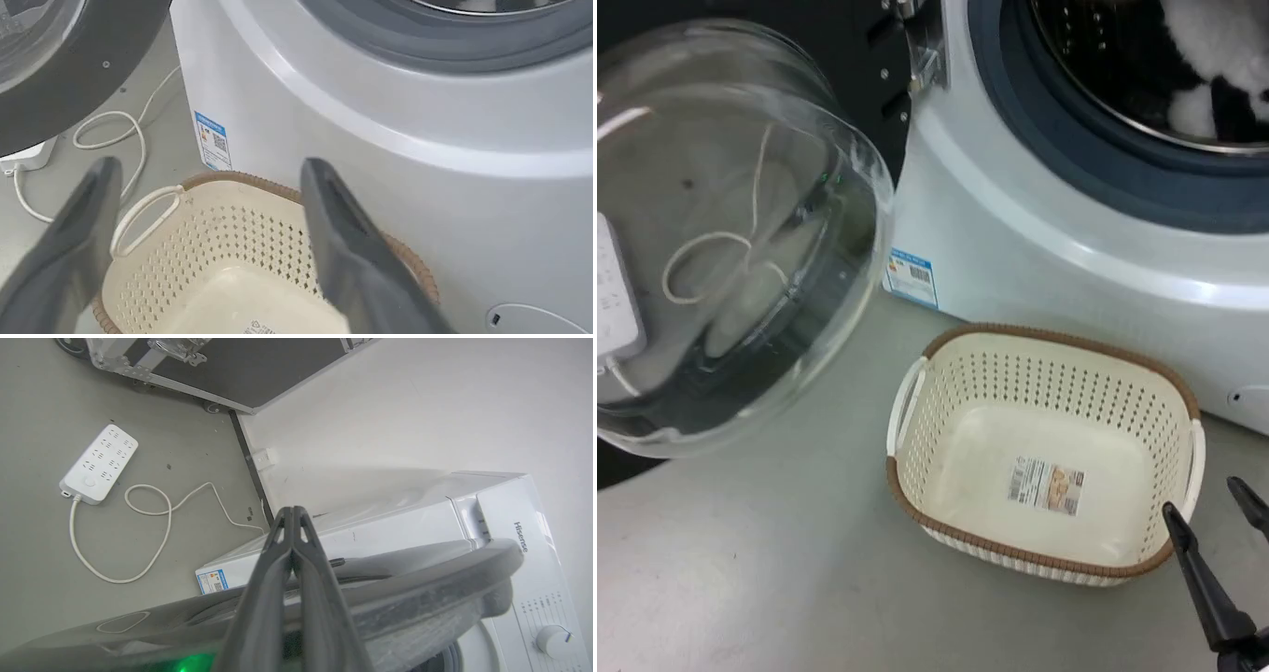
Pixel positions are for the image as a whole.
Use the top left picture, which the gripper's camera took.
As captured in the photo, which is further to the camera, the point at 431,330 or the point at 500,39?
the point at 500,39

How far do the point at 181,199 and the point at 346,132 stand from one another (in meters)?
0.21

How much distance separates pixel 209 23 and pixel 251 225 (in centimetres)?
25.4

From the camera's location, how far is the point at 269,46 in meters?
0.49

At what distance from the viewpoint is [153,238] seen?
19.87 inches

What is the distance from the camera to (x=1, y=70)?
0.38 metres

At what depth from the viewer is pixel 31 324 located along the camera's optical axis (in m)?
0.06

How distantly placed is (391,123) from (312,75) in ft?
0.32

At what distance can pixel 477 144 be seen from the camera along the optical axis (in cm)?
40.0

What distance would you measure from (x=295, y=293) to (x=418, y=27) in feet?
1.14

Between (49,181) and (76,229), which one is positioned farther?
(49,181)

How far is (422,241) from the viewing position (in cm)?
48.5

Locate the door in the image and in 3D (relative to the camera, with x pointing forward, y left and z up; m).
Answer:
(128, 12), at (0.422, 0.165, 0.155)

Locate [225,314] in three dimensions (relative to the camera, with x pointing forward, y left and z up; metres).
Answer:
(0.569, 0.090, -0.185)

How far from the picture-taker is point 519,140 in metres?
0.37

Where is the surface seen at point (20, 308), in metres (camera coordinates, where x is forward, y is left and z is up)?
(0.064, 0.043, -0.023)

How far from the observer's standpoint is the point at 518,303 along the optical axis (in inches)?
17.66

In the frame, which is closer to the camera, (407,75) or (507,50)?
(507,50)
